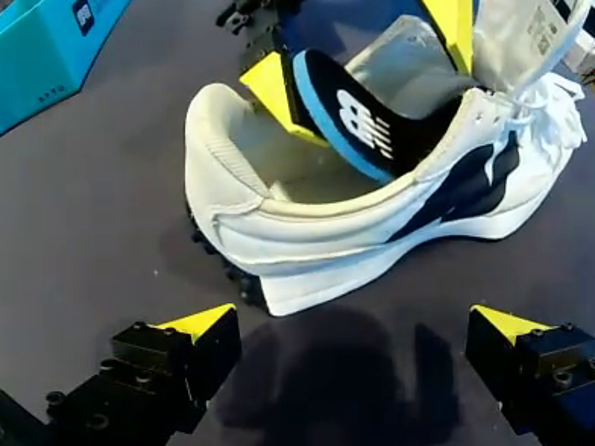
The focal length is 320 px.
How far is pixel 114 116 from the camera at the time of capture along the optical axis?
11.52 inches

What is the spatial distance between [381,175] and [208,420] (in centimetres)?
16.8

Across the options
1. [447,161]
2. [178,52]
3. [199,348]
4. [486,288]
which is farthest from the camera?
[178,52]

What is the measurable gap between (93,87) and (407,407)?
1.518 feet

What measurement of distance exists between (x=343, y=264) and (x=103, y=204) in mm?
209

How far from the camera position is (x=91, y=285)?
0.679 ft

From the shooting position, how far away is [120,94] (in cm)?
31.1

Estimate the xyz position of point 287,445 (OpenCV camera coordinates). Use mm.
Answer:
(-12, 126, 151)

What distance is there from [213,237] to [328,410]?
11.4 cm

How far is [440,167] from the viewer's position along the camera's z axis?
112mm

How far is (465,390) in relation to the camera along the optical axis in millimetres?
151

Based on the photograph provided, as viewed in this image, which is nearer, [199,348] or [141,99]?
[199,348]

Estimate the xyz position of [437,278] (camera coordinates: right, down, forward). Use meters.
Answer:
(0.086, 0.036, 0.185)

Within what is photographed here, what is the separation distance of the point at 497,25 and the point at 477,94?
0.178 ft

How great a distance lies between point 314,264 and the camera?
149mm

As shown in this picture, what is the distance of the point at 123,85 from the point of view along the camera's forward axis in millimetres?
318

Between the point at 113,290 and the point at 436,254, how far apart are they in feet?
0.746

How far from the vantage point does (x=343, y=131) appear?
10.7 cm

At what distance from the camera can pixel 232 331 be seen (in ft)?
0.350

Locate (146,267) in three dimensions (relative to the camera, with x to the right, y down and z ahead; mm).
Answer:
(-108, 33, 210)

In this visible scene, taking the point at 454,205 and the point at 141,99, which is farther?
the point at 141,99

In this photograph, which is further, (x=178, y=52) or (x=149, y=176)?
(x=178, y=52)

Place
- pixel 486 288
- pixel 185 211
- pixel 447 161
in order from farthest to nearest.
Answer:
pixel 185 211
pixel 486 288
pixel 447 161
